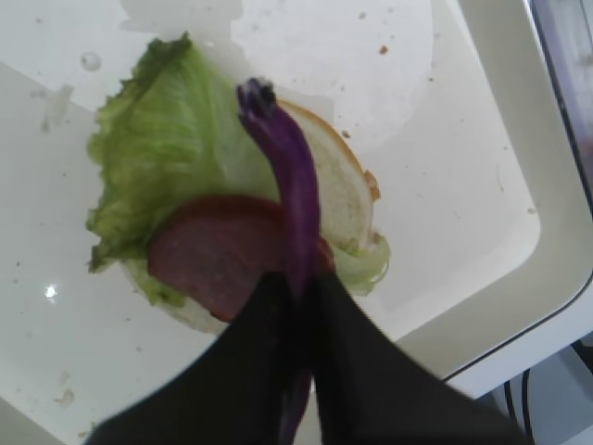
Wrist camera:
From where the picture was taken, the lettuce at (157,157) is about thirteen centimetres away.
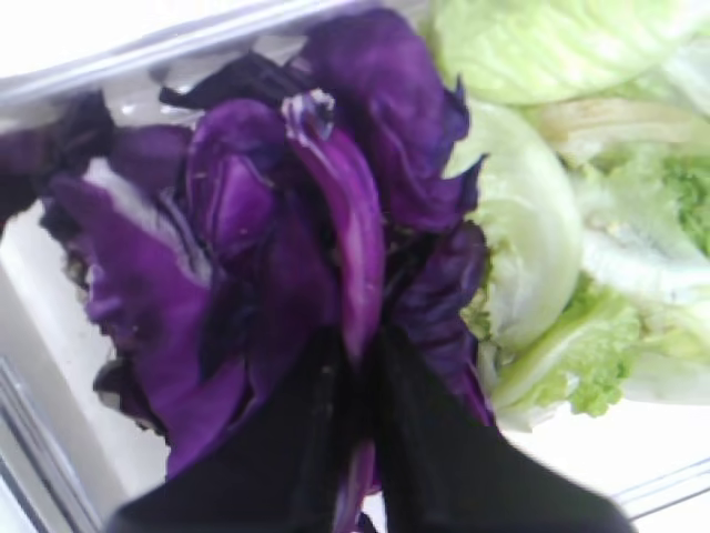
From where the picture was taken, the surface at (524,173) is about thirteen centimetres away.
